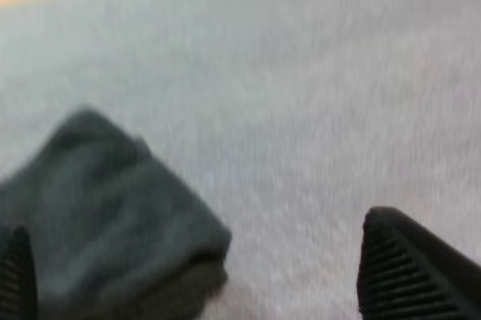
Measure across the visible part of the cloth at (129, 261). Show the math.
Actual span ≈ 15.6 cm
Edges: (4, 181), (201, 308)
Apparent span = √((201 − 4)² + (308 − 181)²) = 234 px
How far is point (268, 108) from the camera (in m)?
0.506
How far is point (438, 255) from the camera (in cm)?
8.2
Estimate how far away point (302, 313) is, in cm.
37.1
